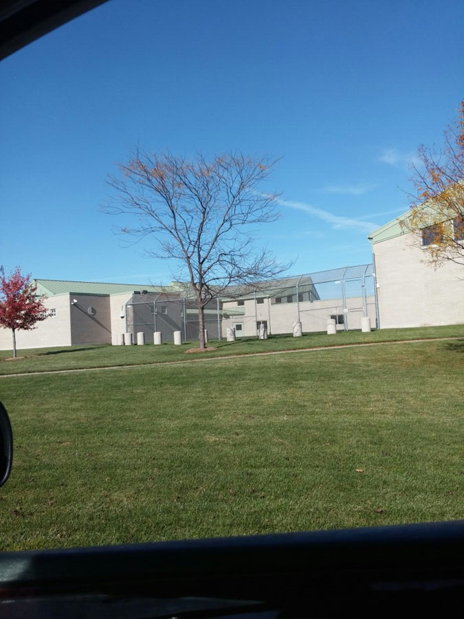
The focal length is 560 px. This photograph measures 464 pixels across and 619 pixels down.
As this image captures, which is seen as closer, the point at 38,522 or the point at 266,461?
the point at 38,522

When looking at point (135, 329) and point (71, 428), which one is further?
point (135, 329)

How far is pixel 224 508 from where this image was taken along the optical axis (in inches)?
195

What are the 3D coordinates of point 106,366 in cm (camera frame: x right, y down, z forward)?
(-417, 190, 1848)

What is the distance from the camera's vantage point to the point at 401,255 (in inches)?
1088

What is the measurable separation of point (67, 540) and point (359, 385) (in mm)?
8335

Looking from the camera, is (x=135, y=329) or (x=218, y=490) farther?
(x=135, y=329)

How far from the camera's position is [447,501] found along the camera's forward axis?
4.99m

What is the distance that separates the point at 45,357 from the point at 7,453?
2528 centimetres

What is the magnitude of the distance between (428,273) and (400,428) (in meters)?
20.3

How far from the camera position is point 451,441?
722 centimetres

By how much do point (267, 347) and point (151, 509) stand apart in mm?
16051

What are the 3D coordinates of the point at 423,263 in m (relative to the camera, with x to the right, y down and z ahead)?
(8.97, -2.15, 26.17)

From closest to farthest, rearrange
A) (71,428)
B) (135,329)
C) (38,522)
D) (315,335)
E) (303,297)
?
(38,522)
(71,428)
(315,335)
(303,297)
(135,329)

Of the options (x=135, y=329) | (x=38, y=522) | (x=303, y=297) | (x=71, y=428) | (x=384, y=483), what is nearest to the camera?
(x=38, y=522)

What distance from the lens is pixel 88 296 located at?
41.6 m

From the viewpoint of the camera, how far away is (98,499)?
532cm

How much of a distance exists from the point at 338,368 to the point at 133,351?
13.2 metres

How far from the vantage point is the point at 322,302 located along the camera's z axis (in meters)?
29.8

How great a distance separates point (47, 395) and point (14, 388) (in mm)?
1777

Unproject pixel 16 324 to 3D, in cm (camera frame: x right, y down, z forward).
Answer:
(-1080, 78, 2798)

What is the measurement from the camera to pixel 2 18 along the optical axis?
1396mm

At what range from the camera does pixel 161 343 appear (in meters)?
32.8
